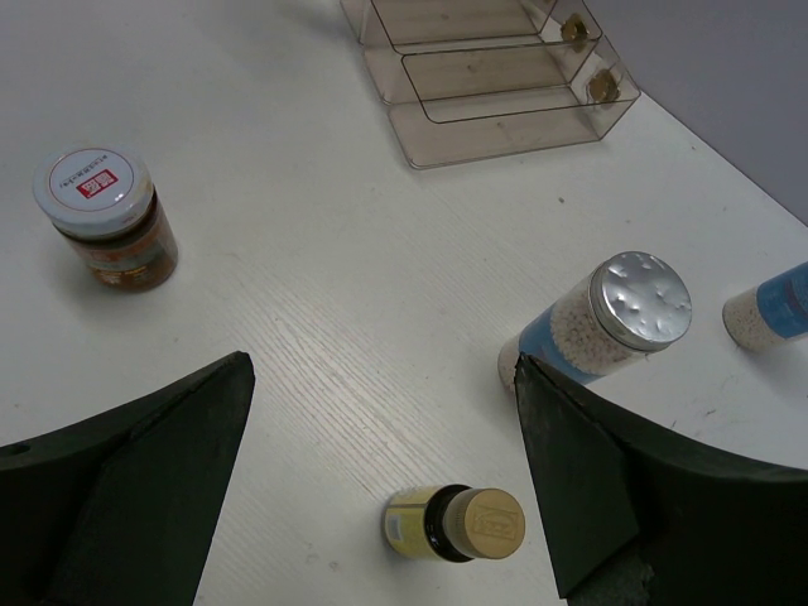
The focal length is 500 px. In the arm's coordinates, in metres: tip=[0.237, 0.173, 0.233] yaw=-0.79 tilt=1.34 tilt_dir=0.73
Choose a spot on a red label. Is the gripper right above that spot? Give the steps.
Red label: pixel (94, 186)
Going straight down, the gripper lands at: (327, 468)
Error right in the image ≈ -0.154 m
Error up in the image ≈ 0.139 m
Image right, in the arm's axes = (cos(yaw), sin(yaw)) = (cos(-0.79), sin(-0.79)) = (0.704, -0.710)
Image up, in the arm's axes = (-sin(yaw), cos(yaw)) = (0.710, 0.704)
Move = error right · image right + error up · image up = -0.154 · (0.704, -0.710) + 0.139 · (0.710, 0.704) = (-0.010, 0.207) m
New position = tip + move = (0.237, 0.173) + (-0.010, 0.207) = (0.227, 0.380) m
Length of the move = √((-0.010)² + 0.207²) = 0.207 m
Lined up (within 0.02 m)? 0.207 ≥ 0.02, so no
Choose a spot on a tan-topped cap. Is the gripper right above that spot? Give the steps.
Tan-topped cap: pixel (484, 520)
Going straight down, the gripper lands at: (327, 468)
Error right in the image ≈ 0.057 m
Error up in the image ≈ -0.039 m
Image right, in the arm's axes = (cos(yaw), sin(yaw)) = (cos(-0.79), sin(-0.79)) = (0.704, -0.710)
Image up, in the arm's axes = (-sin(yaw), cos(yaw)) = (0.710, 0.704)
Move = error right · image right + error up · image up = 0.057 · (0.704, -0.710) + (-0.039) · (0.710, 0.704) = (0.012, -0.068) m
New position = tip + move = (0.237, 0.173) + (0.012, -0.068) = (0.249, 0.105) m
Length of the move = √(0.012² + (-0.068)²) = 0.069 m
Lined up (within 0.02 m)? 0.069 ≥ 0.02, so no
